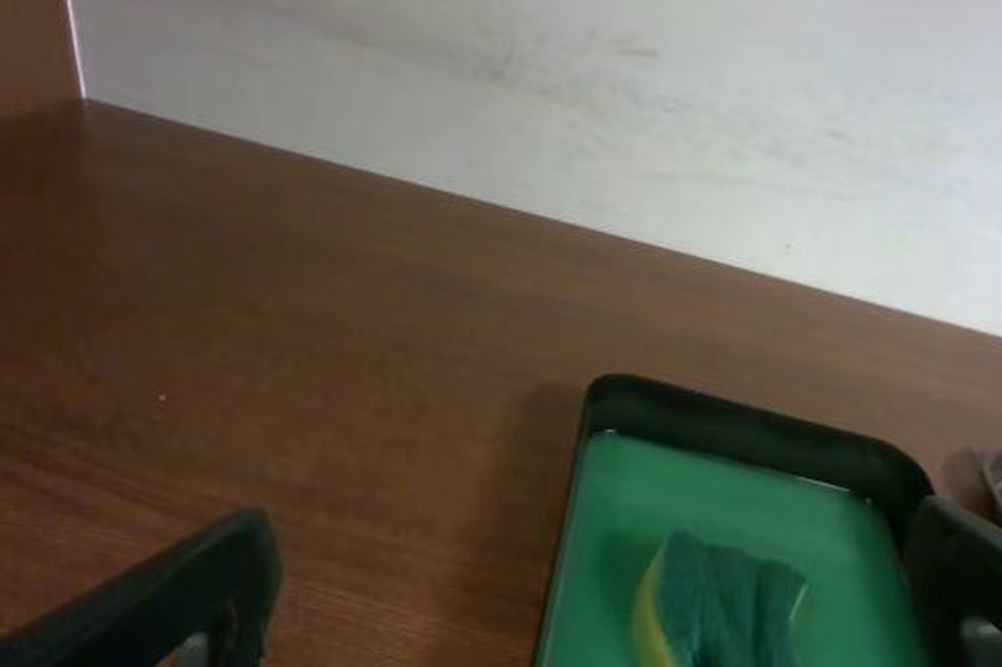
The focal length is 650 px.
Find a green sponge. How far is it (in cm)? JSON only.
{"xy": [717, 596], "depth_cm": 25.8}
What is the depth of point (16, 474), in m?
0.268
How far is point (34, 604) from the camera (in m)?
0.227
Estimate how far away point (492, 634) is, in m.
0.256
